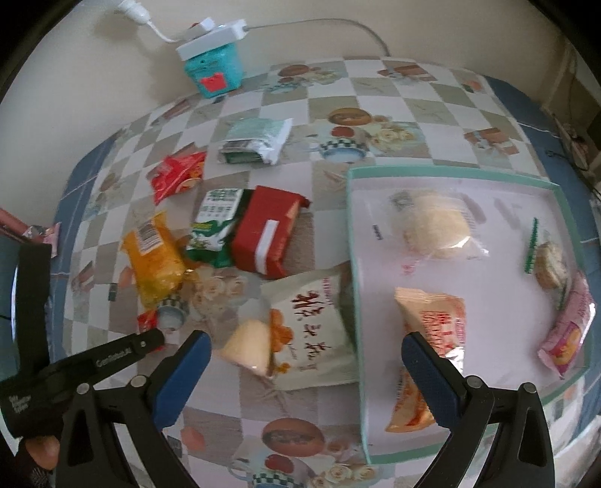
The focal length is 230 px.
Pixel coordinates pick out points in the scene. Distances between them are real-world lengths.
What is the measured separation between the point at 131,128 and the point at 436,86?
0.61m

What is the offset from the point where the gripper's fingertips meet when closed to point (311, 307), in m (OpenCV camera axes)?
(0.004, -0.006, 0.033)

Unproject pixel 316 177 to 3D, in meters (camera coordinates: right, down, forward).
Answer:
(0.012, -0.086, 0.216)

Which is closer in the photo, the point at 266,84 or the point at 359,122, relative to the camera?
the point at 359,122

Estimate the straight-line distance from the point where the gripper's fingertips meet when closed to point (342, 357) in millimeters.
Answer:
48

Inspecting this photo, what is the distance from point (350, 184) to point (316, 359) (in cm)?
13.6

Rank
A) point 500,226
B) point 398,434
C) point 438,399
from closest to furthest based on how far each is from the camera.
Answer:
point 438,399, point 398,434, point 500,226

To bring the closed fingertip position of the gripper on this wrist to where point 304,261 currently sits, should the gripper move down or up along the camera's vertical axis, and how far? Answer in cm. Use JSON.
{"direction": "up", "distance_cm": 3.9}

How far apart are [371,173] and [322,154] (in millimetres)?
69

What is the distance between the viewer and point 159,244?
0.598 ft

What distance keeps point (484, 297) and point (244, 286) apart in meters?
0.21

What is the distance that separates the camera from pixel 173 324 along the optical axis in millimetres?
197

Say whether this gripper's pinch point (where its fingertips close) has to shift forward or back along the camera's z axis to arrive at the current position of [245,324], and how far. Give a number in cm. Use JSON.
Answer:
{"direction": "forward", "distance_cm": 3.5}

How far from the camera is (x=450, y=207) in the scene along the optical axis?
14.2 cm

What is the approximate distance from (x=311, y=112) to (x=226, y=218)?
18.1 cm

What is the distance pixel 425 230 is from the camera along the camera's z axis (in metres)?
0.14

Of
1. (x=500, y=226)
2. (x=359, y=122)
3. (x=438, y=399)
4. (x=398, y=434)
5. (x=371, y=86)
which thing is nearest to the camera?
(x=438, y=399)

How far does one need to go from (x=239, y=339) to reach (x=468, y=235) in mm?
186

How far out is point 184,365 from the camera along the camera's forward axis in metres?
0.07

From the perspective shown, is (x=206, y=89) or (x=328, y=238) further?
(x=206, y=89)

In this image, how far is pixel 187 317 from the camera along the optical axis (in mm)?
196

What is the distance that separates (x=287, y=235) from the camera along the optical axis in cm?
17.9

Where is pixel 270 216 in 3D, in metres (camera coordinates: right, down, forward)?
(-0.028, -0.039, 0.182)

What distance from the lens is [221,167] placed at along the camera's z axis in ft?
0.79

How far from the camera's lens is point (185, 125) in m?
0.29

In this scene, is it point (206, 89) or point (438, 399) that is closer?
point (438, 399)

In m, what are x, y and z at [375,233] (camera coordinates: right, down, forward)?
(0.053, -0.023, 0.166)
